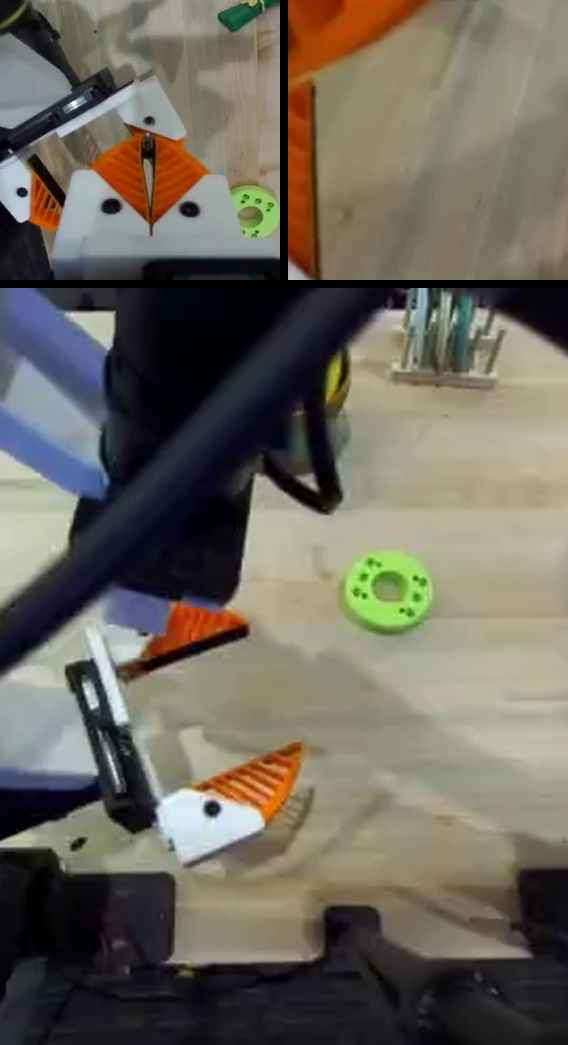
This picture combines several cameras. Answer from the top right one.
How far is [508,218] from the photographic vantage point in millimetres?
401

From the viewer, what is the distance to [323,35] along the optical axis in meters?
0.123

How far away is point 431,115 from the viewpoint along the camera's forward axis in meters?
0.457

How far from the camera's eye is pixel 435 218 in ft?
1.280

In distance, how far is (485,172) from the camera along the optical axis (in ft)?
1.398

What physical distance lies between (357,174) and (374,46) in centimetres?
13.4

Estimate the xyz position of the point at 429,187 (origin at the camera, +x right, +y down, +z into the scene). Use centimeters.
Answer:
(0.0, 2.7, 40.7)

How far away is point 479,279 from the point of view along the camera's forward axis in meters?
0.365

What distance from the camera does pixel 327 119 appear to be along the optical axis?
17.09 inches

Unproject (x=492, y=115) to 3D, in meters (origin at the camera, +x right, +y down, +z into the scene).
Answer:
(0.041, -0.017, 0.469)

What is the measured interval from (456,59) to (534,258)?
0.177 m

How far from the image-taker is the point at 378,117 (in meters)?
0.445

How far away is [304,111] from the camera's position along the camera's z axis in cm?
15.7

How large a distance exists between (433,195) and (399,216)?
27 mm

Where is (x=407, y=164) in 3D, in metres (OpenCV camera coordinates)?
(-0.013, 0.014, 0.417)
